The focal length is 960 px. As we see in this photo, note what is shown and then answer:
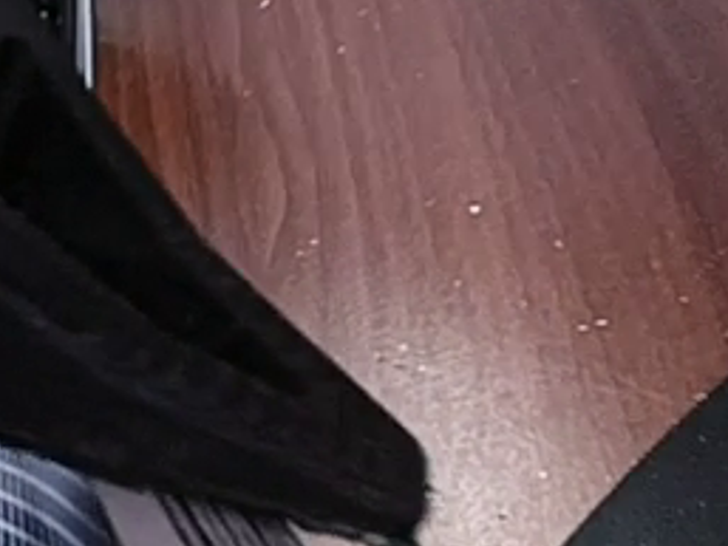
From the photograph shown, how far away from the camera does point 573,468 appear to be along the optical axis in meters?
0.261

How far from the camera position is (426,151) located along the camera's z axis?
1.052ft

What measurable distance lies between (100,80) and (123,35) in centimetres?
2.4

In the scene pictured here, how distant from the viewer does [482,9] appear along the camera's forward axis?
0.324 meters

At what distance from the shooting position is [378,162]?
33.0cm

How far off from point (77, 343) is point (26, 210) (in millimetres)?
38

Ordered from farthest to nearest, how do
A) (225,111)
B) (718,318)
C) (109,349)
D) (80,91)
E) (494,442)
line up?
1. (225,111)
2. (494,442)
3. (718,318)
4. (80,91)
5. (109,349)

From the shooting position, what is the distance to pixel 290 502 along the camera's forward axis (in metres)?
0.081

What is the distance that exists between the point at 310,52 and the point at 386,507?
0.977ft

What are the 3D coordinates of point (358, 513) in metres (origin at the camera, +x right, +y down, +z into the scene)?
(0.000, 0.021, 0.084)

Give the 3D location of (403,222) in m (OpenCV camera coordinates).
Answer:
(0.013, -0.017, 0.317)

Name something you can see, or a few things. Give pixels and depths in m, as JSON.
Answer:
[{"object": "bare worktop", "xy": [460, 43], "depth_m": 0.325}]

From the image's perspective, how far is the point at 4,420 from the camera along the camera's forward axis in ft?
0.225

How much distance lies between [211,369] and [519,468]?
0.664 ft

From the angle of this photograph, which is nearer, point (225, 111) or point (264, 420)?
point (264, 420)

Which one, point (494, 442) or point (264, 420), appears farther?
point (494, 442)

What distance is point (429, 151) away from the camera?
320mm

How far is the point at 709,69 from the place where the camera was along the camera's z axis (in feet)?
0.894
